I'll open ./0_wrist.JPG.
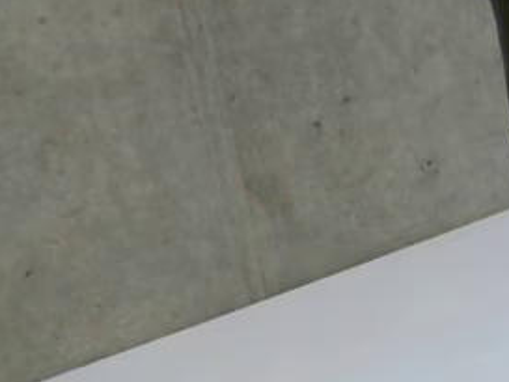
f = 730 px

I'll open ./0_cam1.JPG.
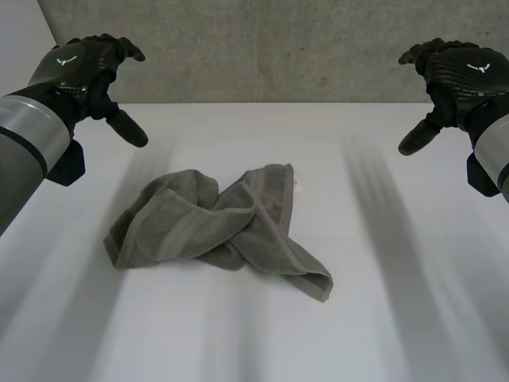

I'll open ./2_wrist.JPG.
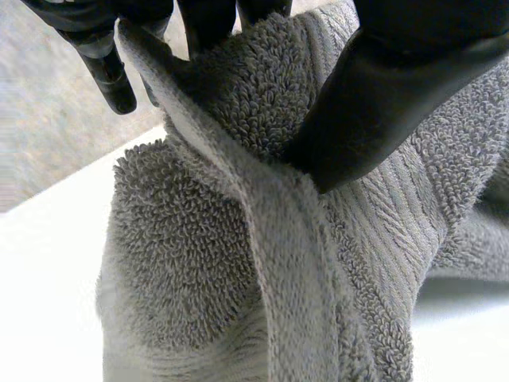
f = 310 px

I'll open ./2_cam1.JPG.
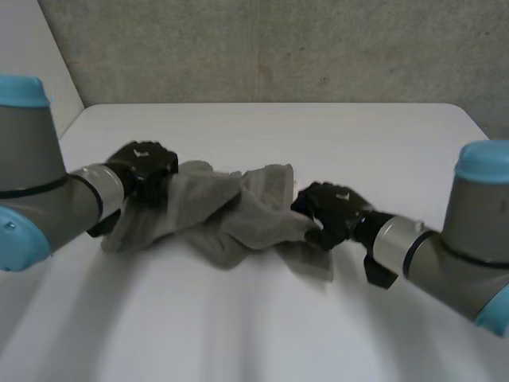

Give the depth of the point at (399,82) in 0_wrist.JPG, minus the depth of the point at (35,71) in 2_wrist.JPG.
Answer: 25.9 cm
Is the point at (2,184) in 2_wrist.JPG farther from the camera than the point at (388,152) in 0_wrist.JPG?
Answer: nope
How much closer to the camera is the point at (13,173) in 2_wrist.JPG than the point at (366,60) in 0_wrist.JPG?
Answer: 21.3 cm
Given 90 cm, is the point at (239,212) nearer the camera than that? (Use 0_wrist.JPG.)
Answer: yep
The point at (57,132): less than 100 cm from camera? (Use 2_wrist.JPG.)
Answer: yep
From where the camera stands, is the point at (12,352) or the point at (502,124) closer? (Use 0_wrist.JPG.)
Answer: the point at (12,352)
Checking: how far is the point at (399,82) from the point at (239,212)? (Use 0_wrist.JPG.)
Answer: 21.3 cm
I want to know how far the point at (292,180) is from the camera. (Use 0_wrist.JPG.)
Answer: 73.3 cm
